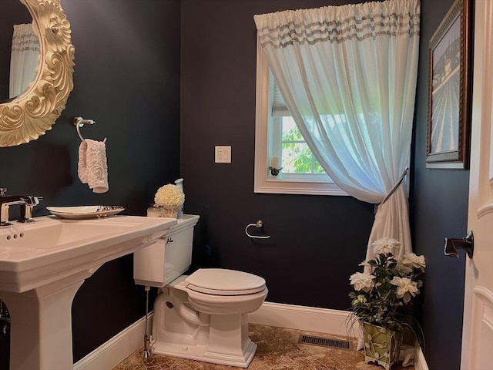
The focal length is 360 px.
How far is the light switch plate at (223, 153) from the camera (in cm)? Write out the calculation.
Edge pixels: (223, 145), (223, 163)
Actual size ~ 12.9 cm
Apparent size = 163 - 145 = 18 px
Distance from the camera = focal length * actual size / apparent size = 360 * 12.9 / 18 = 258.0 cm
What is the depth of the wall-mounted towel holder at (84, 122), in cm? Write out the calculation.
Edge pixels: (74, 117), (105, 143)
Actual size ~ 18.8 cm
Apparent size = sqrt((105 - 74)**2 + (143 - 117)**2) = 40 px
Distance from the camera = focal length * actual size / apparent size = 360 * 18.8 / 40 = 169.2 cm
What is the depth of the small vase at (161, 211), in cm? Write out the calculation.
Edge pixels: (146, 210), (179, 212)
Actual size ~ 19.4 cm
Apparent size = sqrt((179 - 146)**2 + (212 - 210)**2) = 33 px
Distance from the camera = focal length * actual size / apparent size = 360 * 19.4 / 33 = 211.6 cm
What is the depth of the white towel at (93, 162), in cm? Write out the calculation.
Edge pixels: (90, 139), (94, 192)
Actual size ~ 24.5 cm
Apparent size = sqrt((94 - 90)**2 + (192 - 139)**2) = 53 px
Distance from the camera = focal length * actual size / apparent size = 360 * 24.5 / 53 = 166.4 cm
